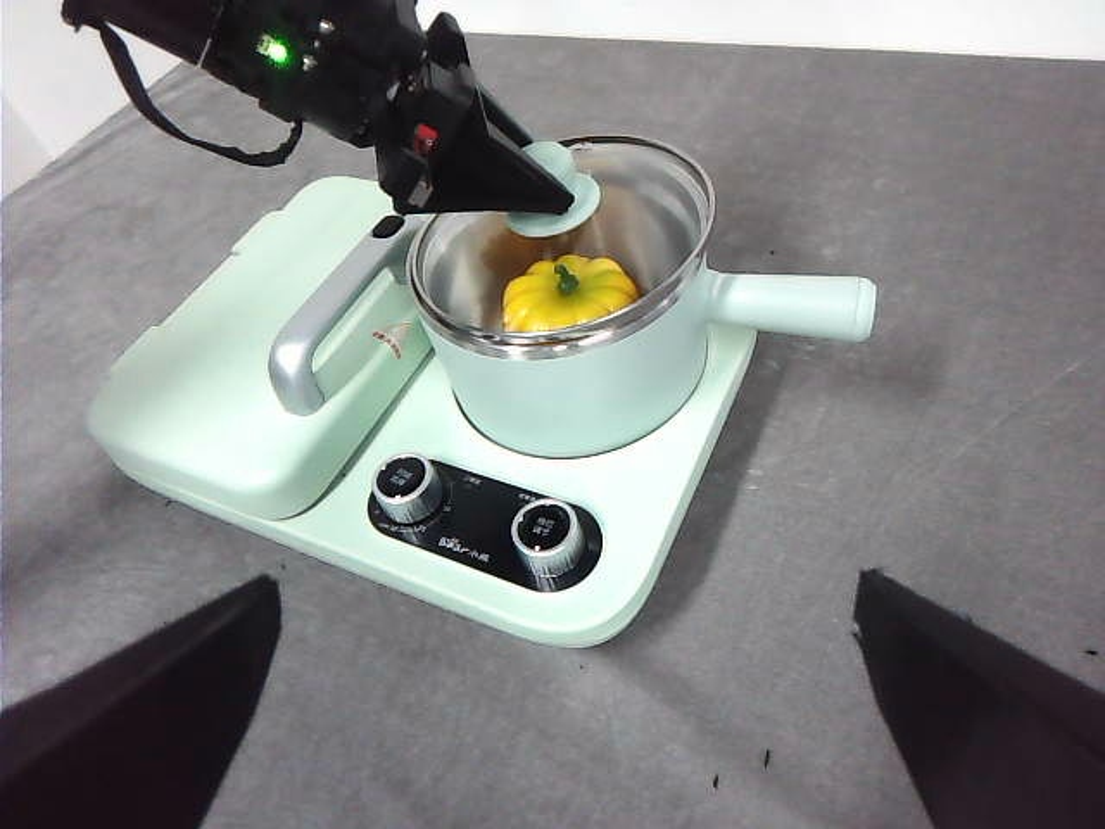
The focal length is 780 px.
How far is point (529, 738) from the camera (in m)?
0.384
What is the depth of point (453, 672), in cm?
41.2
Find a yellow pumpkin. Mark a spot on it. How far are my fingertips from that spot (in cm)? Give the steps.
Where the fingertips would meet: pixel (572, 599), depth ≈ 12.3 cm
Yellow pumpkin: pixel (574, 289), depth ≈ 42.6 cm
Ahead = object depth − fingertip depth = 42.6 − 12.3 = 30.3 cm
Right of the fingertips ≈ 0.3 cm
Down from the fingertips ≈ -9.7 cm
Total distance = √(ahead² + right² + down²) = √(30.3² + 0.3² + (-9.7)²) = 31.8 cm
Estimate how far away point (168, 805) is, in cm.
9.5
